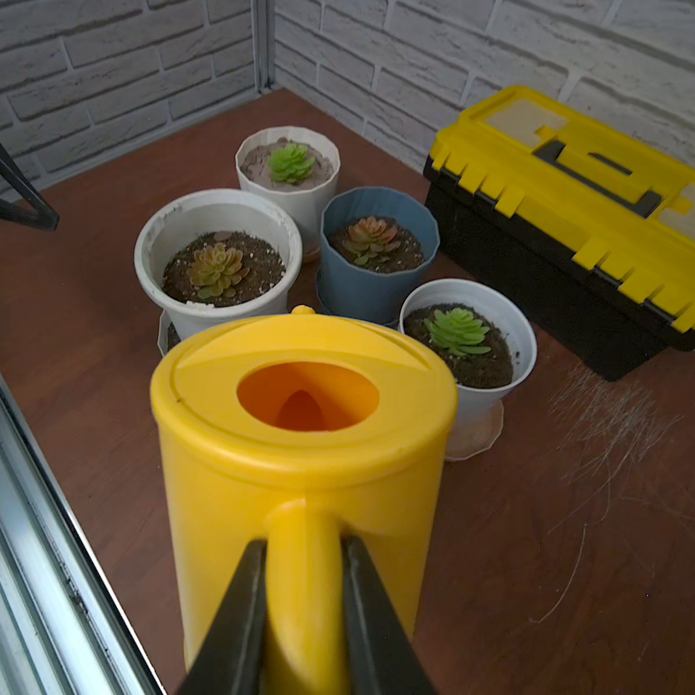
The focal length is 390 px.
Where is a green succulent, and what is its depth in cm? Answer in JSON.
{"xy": [458, 331], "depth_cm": 39.5}
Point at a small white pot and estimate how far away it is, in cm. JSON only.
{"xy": [222, 208], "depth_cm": 45.2}
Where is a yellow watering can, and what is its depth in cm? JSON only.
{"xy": [357, 428], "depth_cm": 8.5}
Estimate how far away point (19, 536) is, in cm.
37.9
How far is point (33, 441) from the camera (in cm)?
43.0
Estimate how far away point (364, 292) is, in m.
0.445
